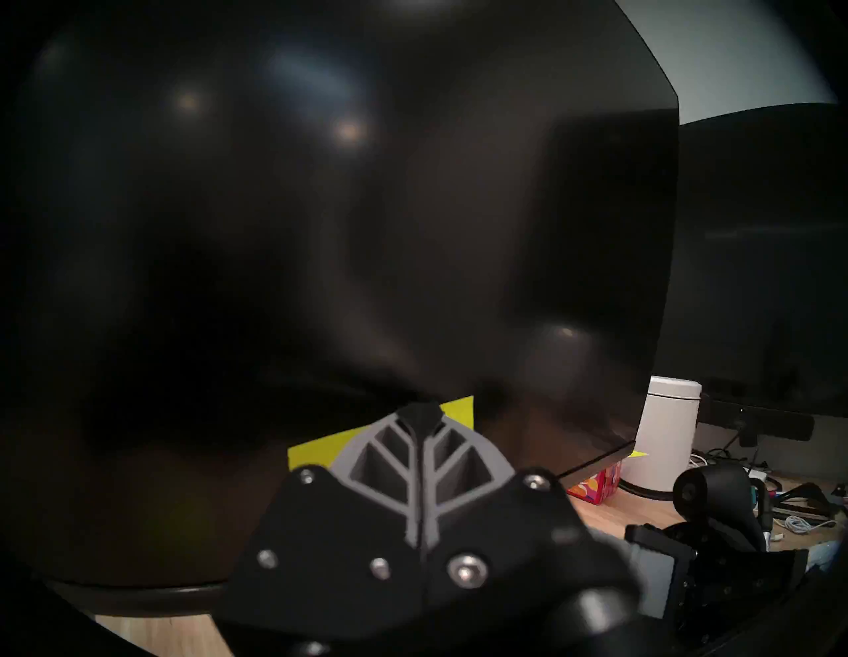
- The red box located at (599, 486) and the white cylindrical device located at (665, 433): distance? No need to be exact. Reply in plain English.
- From the red box located at (599, 486) to the white cylindrical device located at (665, 433) it is 20 centimetres.
